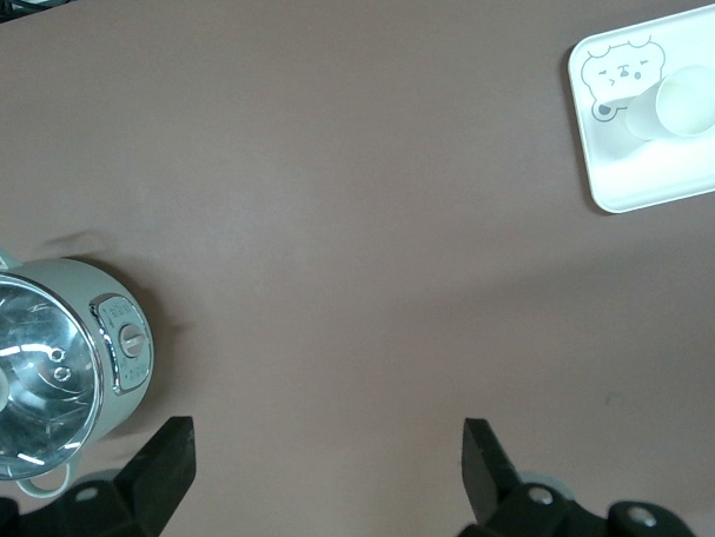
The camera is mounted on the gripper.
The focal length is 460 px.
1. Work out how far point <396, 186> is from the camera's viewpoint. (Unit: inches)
23.5 in
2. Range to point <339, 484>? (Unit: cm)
64.3 cm
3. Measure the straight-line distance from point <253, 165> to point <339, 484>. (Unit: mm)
458 mm
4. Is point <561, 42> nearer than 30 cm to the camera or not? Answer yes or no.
no
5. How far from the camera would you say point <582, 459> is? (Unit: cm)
62.4 cm
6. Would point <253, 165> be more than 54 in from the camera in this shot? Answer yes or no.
no
